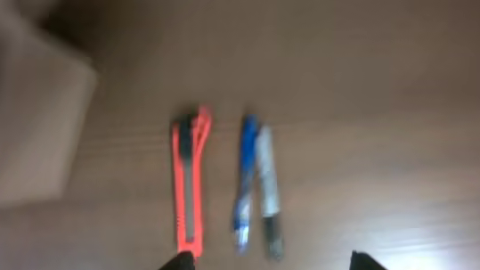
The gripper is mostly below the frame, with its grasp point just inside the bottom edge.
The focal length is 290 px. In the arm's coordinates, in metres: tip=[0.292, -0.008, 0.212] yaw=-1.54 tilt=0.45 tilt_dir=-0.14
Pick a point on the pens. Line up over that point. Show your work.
Pens: at (268, 183)
Going straight down, the gripper lands at: (258, 195)
Error right in the picture ~ 0.010 m
Error up in the picture ~ 0.014 m
Picture right, in the arm's axes = (cos(yaw), sin(yaw)) = (cos(-1.54), sin(-1.54)) = (0.031, -1.000)
Picture up, in the arm's axes = (-sin(yaw), cos(yaw)) = (1.000, 0.031)
Move = error right * picture right + error up * picture up = 0.010 * (0.031, -1.000) + 0.014 * (1.000, 0.031) = (0.014, -0.010) m
New position = tip + move = (0.292, -0.008) + (0.014, -0.010) = (0.306, -0.018) m
Distance to move = sqrt(0.014**2 + (-0.010)**2) = 0.017 m
Already lined up (within 0.02 m)? 0.017 < 0.02, so yes
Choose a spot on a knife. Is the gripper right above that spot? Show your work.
Knife: at (188, 192)
Going straight down, the gripper lands at: (258, 195)
Error right in the picture ~ -0.074 m
Error up in the picture ~ 0.002 m
Picture right, in the arm's axes = (cos(yaw), sin(yaw)) = (cos(-1.54), sin(-1.54)) = (0.031, -1.000)
Picture up, in the arm's axes = (-sin(yaw), cos(yaw)) = (1.000, 0.031)
Move = error right * picture right + error up * picture up = -0.074 * (0.031, -1.000) + 0.002 * (1.000, 0.031) = (0.000, 0.074) m
New position = tip + move = (0.292, -0.008) + (0.000, 0.074) = (0.292, 0.066) m
Distance to move = sqrt(0.000**2 + 0.074**2) = 0.074 m
Lined up (within 0.02 m)? 0.074 >= 0.02, so no
